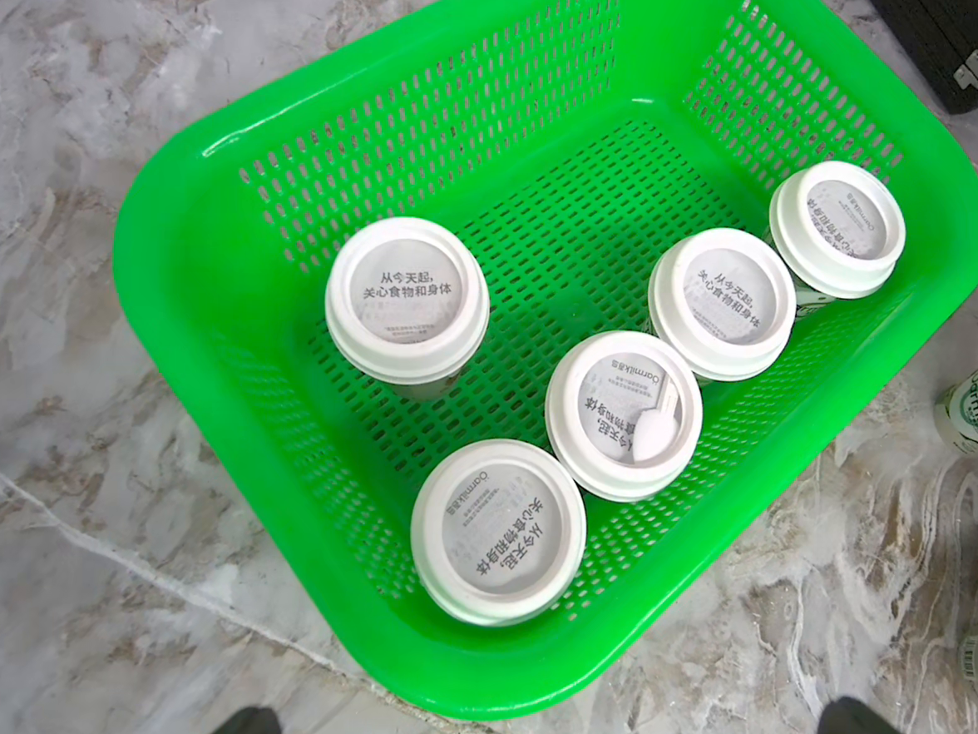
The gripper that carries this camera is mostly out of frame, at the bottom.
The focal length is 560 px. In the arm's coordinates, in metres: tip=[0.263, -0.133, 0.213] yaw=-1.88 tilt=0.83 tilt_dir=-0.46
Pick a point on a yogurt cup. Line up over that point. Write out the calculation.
Yogurt cup: pixel (405, 290)
Spot straight below the gripper: (500, 678)
Gap right in the picture ≈ -0.045 m
Gap up in the picture ≈ 0.148 m
Picture right, in the arm's axes = (cos(yaw), sin(yaw)) = (cos(-1.88), sin(-1.88)) = (-0.304, -0.953)
Picture up, in the arm's axes = (-sin(yaw), cos(yaw)) = (0.953, -0.304)
Move = gap right × picture right + gap up × picture up = -0.045 × (-0.304, -0.953) + 0.148 × (0.953, -0.304) = (0.155, -0.002) m
New position = tip + move = (0.263, -0.133) + (0.155, -0.002) = (0.418, -0.135) m
Distance to move = √(0.155² + (-0.002)²) = 0.155 m
Already lined up (within 0.02 m)? 0.155 ≥ 0.02, so no
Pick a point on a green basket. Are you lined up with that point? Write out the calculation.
Green basket: pixel (594, 106)
Spot straight below the gripper: (500, 678)
Gap right in the picture ≈ 0.062 m
Gap up in the picture ≈ 0.326 m
Picture right, in the arm's axes = (cos(yaw), sin(yaw)) = (cos(-1.88), sin(-1.88)) = (-0.304, -0.953)
Picture up, in the arm's axes = (-sin(yaw), cos(yaw)) = (0.953, -0.304)
Move = gap right × picture right + gap up × picture up = 0.062 × (-0.304, -0.953) + 0.326 × (0.953, -0.304) = (0.292, -0.158) m
New position = tip + move = (0.263, -0.133) + (0.292, -0.158) = (0.555, -0.291) m
Distance to move = √(0.292² + (-0.158)²) = 0.332 m
Lined up (within 0.02 m)? 0.332 ≥ 0.02, so no
